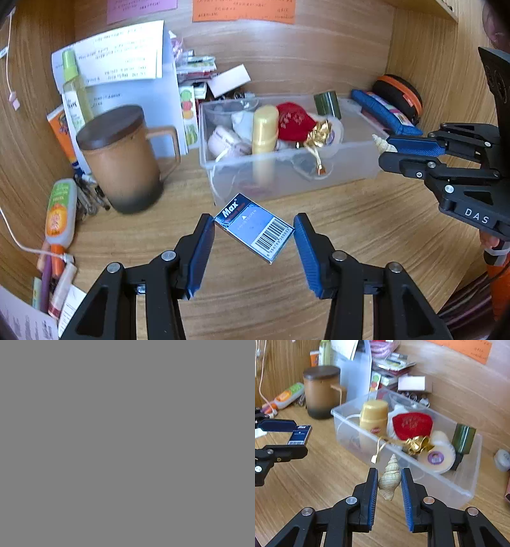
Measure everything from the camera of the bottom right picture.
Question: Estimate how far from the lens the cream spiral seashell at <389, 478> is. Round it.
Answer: Around 0.12 meters.

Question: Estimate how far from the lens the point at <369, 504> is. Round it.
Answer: Around 0.08 meters.

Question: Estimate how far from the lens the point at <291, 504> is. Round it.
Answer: Around 0.18 meters.

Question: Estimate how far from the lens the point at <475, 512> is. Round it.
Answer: Around 0.06 meters.

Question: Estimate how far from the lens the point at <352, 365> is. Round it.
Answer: Around 0.33 meters.

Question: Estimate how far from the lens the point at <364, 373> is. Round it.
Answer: Around 0.32 meters.

